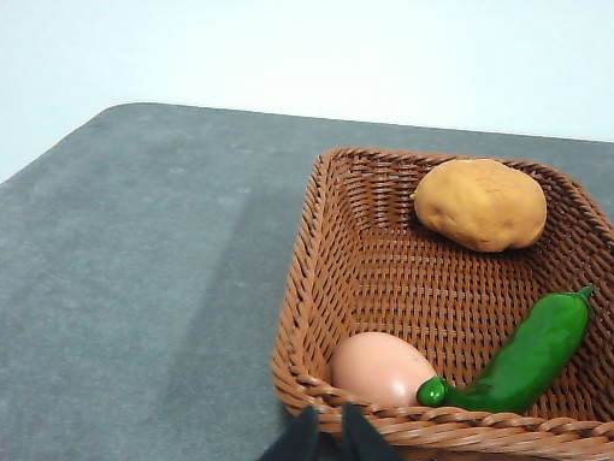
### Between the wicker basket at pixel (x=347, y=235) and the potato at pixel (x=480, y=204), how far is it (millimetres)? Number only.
94

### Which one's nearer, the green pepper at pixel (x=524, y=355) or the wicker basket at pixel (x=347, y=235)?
green pepper

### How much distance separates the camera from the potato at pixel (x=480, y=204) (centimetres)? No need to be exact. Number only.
37

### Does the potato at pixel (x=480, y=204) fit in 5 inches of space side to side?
Yes

